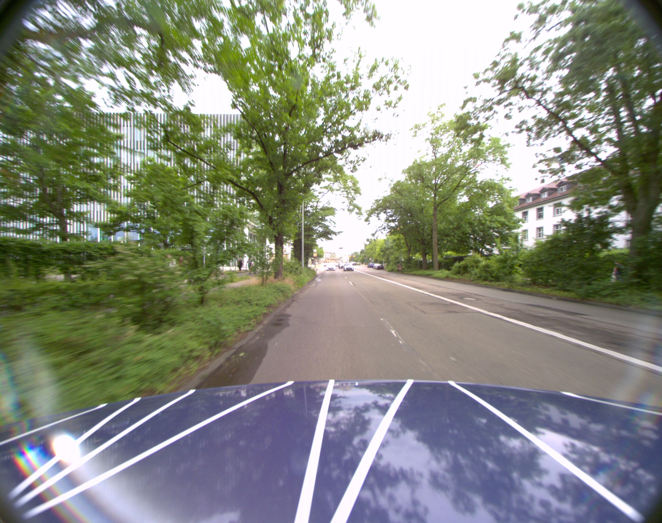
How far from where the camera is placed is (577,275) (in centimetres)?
1066

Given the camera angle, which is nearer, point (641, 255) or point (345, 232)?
point (641, 255)

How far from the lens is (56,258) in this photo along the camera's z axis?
9046 millimetres

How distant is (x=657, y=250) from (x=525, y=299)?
13.3ft

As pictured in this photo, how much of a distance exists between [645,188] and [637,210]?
2.72 feet

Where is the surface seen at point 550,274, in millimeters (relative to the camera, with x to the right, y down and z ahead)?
(11360, 548, 12133)

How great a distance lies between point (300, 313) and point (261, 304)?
1370 mm

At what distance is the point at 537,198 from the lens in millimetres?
40449

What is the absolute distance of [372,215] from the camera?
127 feet

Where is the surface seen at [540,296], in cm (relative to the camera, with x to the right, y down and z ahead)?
(1025, 159, 1147)

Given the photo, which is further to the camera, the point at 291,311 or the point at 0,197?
the point at 291,311

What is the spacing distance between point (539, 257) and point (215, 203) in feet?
52.9

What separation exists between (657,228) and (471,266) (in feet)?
37.5

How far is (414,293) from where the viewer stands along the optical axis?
36.1 ft

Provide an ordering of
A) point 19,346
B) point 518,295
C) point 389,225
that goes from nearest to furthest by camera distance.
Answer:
point 19,346 < point 518,295 < point 389,225

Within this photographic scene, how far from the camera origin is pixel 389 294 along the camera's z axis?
1088cm

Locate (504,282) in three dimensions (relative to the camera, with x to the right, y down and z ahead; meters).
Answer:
(11.28, 1.22, 15.23)

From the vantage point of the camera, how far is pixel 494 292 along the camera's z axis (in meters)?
12.3

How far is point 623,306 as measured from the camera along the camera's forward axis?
27.4 ft

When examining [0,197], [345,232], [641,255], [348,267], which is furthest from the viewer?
[348,267]

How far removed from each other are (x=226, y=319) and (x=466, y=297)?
31.3 feet

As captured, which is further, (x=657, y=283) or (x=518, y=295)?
(x=518, y=295)

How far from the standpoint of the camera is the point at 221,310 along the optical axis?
20.5 ft
